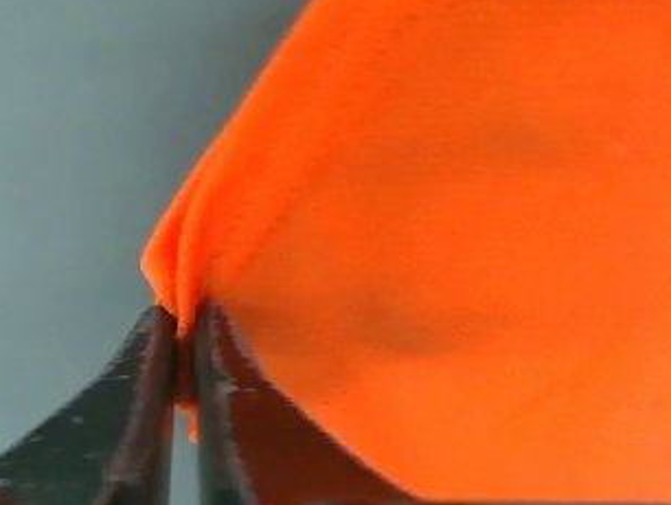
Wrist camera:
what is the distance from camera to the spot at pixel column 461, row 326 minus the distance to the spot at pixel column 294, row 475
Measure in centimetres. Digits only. 7.6
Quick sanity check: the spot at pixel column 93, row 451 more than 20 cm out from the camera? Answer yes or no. no
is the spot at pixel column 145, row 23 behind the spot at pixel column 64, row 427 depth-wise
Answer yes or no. yes
